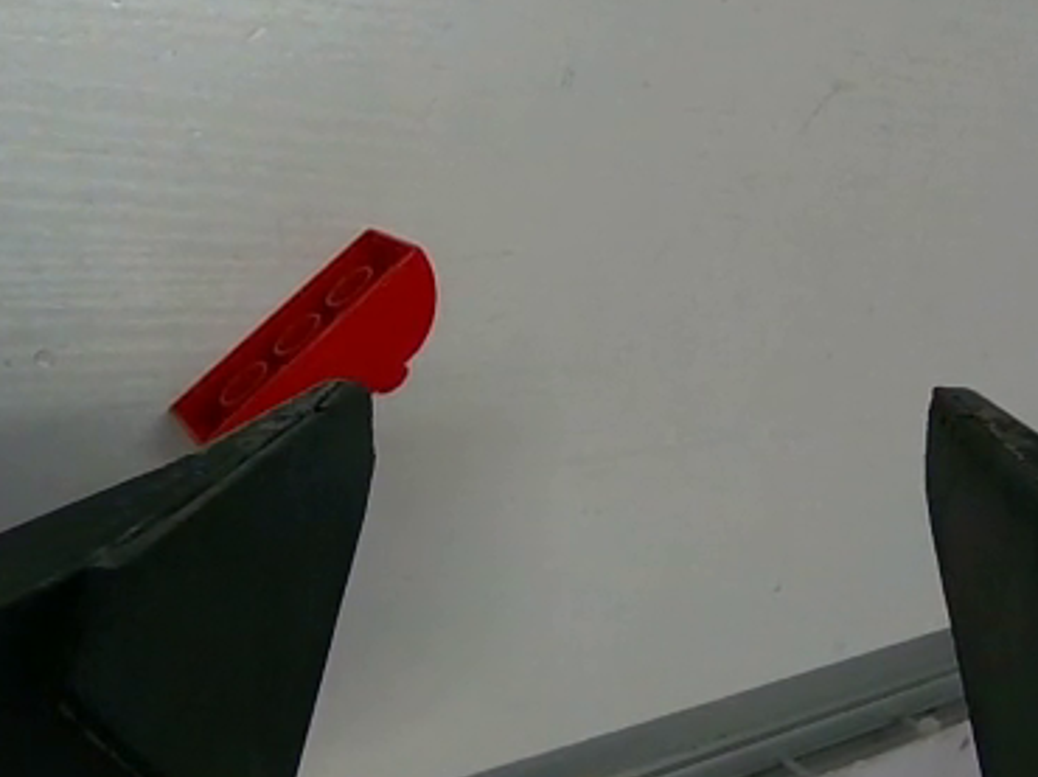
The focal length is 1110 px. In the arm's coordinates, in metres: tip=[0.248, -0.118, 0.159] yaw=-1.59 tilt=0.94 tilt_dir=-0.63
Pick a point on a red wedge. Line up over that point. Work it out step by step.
Red wedge: at (312, 338)
Where the gripper would land: (286, 276)
Error right in the image ≈ -0.003 m
Error up in the image ≈ -0.010 m
Image right, in the arm's axes = (cos(yaw), sin(yaw)) = (cos(-1.59), sin(-1.59)) = (-0.019, -1.000)
Image up, in the arm's axes = (-sin(yaw), cos(yaw)) = (1.000, -0.019)
Move = error right × image right + error up × image up = -0.003 × (-0.019, -1.000) + (-0.010) × (1.000, -0.019) = (-0.010, 0.003) m
Target = tip + move = (0.248, -0.118) + (-0.010, 0.003) = (0.238, -0.115) m
Distance to move = √((-0.010)² + 0.003²) = 0.010 m
Lined up before the move (within 0.02 m)? 0.010 < 0.02, so yes
